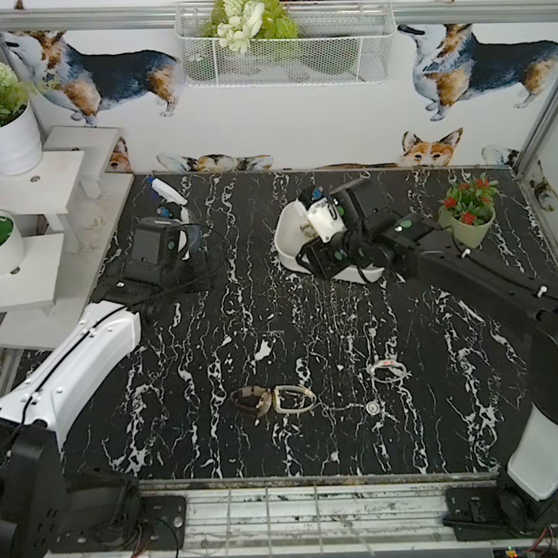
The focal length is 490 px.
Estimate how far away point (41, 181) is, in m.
0.918
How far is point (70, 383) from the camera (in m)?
0.480
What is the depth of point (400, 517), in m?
0.770
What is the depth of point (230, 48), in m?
0.846
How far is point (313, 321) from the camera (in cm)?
98.3
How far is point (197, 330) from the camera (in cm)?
96.8
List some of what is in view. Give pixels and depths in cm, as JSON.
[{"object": "white pink band watch", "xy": [382, 371], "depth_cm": 91.0}, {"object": "green pot red flowers", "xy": [467, 210], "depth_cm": 100.9}, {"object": "green fern white flowers", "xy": [245, 13], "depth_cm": 80.9}, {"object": "white stepped shelf", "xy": [39, 303], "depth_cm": 82.7}]
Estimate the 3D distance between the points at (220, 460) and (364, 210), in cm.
48.7
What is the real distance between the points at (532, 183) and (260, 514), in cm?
101.2
